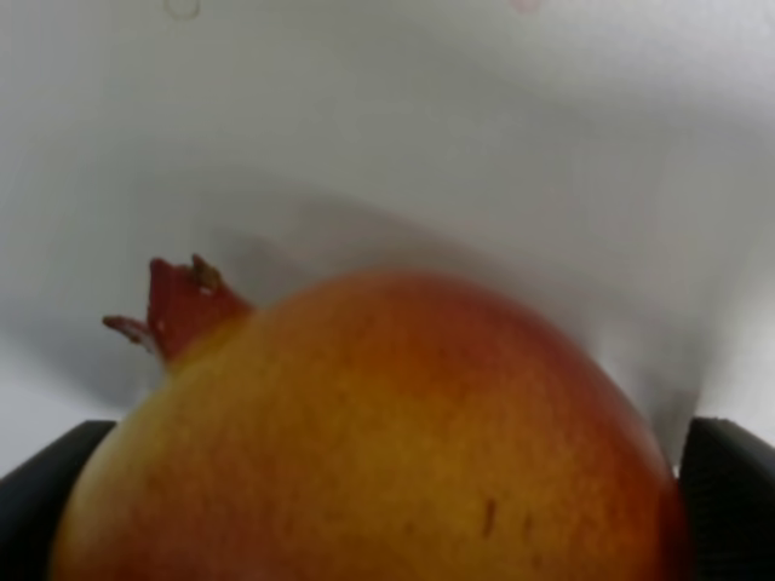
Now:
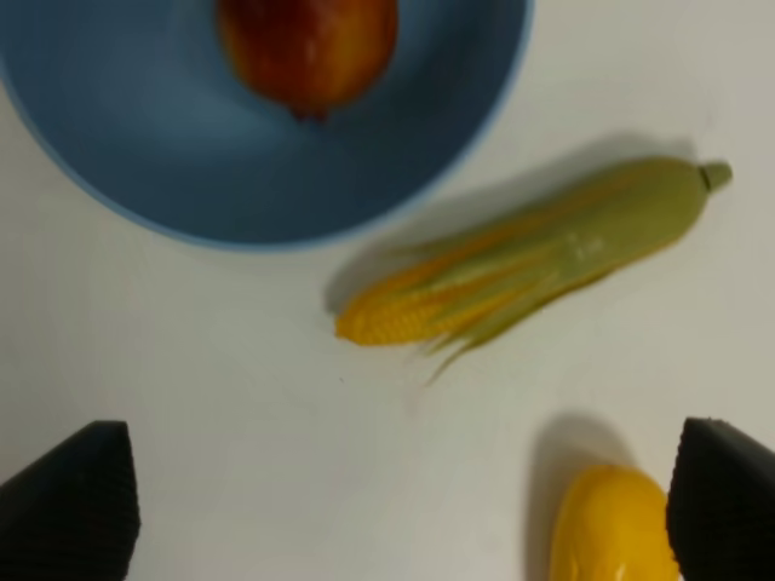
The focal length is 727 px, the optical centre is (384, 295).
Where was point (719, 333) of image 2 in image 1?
out of view
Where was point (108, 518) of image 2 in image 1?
on the gripper
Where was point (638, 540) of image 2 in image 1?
out of view
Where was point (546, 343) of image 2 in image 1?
out of view
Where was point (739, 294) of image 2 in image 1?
out of view
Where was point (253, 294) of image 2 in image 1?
out of view
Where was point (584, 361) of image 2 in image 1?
out of view
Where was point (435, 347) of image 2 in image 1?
out of view
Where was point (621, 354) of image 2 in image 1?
out of view
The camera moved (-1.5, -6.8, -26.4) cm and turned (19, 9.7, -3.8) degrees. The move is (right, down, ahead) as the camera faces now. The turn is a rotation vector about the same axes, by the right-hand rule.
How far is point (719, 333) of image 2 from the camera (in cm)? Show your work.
Match in image 1: out of view, so can't triangulate
Depth by eye ≈ 38.6 cm
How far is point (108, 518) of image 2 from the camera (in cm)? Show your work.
Match in image 1: it moves with the camera, so can't triangulate
Depth by eye ≈ 10.7 cm
